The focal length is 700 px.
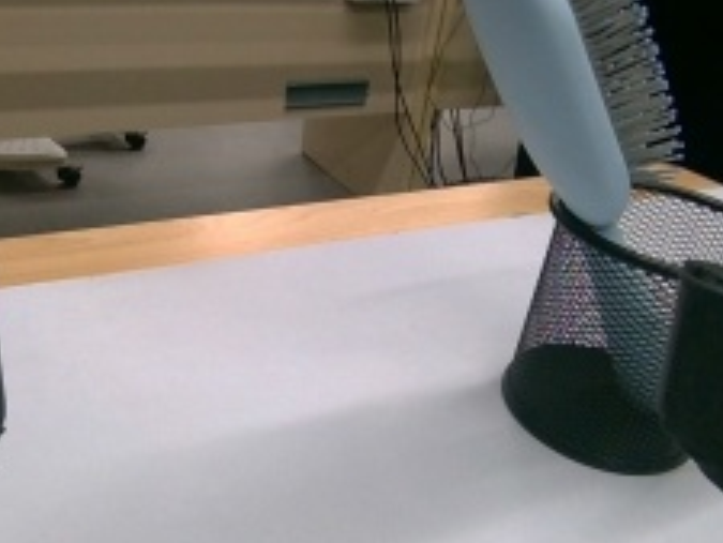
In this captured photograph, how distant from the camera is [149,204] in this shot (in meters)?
1.80

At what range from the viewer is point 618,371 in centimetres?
28.7

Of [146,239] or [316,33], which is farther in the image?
[316,33]

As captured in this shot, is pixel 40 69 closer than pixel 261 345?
No

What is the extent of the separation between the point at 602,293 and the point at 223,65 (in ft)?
4.27

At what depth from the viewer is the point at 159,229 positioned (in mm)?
469

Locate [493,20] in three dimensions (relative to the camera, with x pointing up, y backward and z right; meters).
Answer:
(0.080, -0.227, 0.041)

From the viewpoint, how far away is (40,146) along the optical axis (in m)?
1.78

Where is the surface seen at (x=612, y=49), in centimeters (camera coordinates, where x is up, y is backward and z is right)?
(7.1, -23.2, 7.8)

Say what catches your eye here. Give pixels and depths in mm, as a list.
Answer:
- cup [628, 329]: 277 mm
- wooden desk [155, 14]: 1302 mm

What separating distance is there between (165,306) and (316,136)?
1.89 metres

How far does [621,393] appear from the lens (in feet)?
0.95

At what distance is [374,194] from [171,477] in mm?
1714

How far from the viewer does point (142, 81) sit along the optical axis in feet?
4.49

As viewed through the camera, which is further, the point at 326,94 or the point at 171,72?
the point at 326,94

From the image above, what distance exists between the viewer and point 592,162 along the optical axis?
0.24 metres

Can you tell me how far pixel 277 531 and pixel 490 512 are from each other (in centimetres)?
8.2

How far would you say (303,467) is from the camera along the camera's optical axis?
0.911 ft
